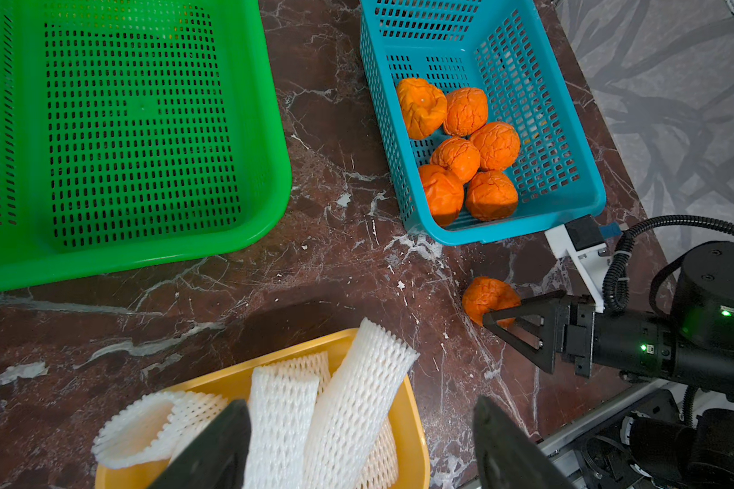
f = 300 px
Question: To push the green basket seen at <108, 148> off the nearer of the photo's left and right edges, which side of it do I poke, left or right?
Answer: right

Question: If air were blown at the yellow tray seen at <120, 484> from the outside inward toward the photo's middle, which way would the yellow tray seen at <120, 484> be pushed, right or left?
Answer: right

